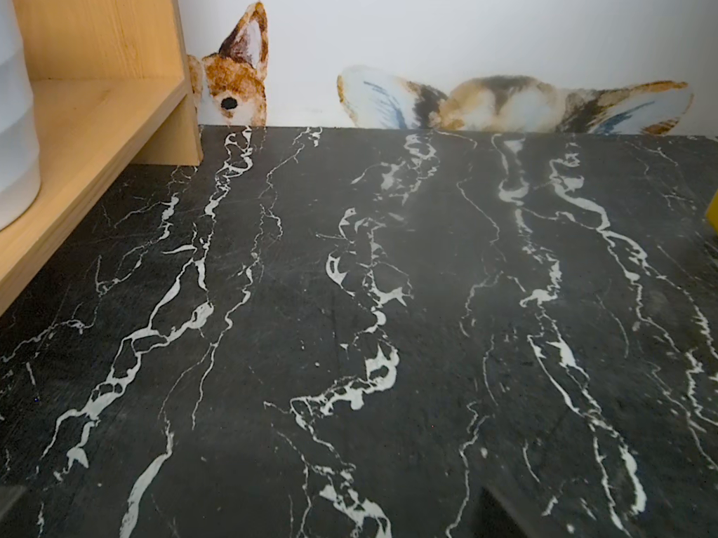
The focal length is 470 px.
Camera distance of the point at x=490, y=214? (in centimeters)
35.1 cm or so.

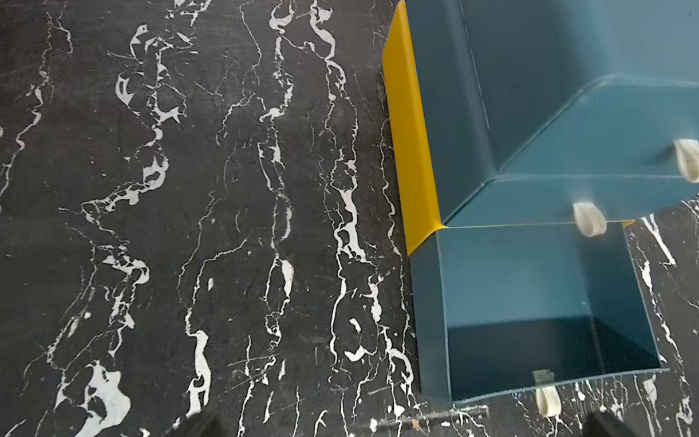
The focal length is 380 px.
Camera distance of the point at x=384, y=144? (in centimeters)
36.7 cm or so.

